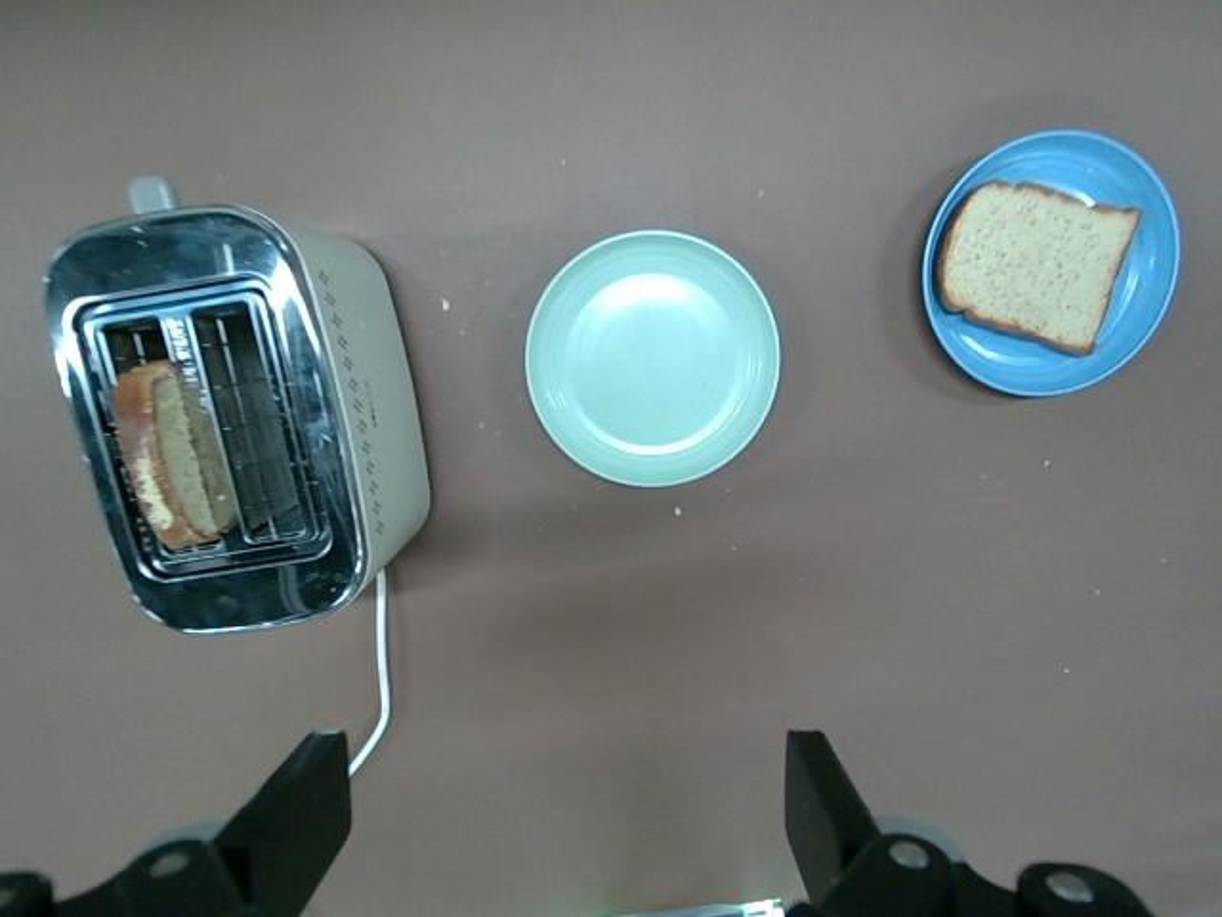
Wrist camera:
If you pull the slice at (1041,264) toward the centre of the photo, on which side of it are you, right or left?
Answer: left
Once the photo is flipped left to right, which side of the frame holds the plate at (1056,379), right or left?
Answer: left
Suppose a toy car drives from the plate at (1056,379) straight to the photo's left side. Does it have to cross the middle of the photo?
Answer: yes
